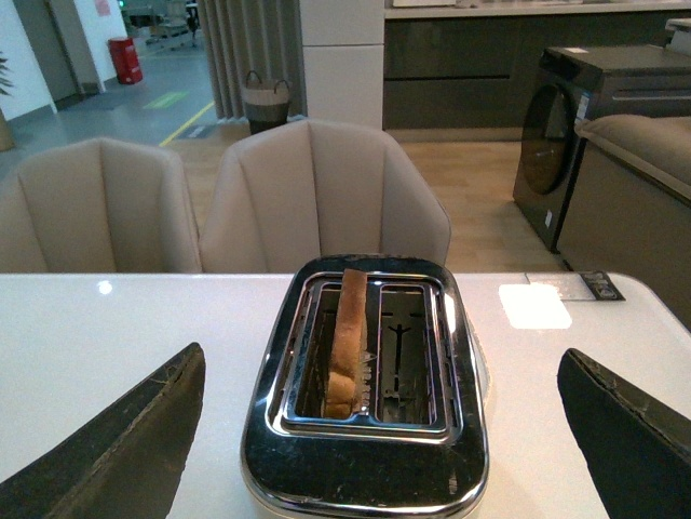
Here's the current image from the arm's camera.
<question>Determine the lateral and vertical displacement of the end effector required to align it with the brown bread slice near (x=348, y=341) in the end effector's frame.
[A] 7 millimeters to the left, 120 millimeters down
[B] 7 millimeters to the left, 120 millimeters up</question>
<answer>A</answer>
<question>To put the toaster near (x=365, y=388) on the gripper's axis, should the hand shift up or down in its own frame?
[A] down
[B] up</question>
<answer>A</answer>
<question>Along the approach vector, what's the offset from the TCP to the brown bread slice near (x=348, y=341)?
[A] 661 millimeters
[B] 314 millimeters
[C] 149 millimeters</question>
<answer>C</answer>
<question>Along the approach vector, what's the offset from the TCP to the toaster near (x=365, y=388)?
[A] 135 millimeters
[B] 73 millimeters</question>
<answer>A</answer>
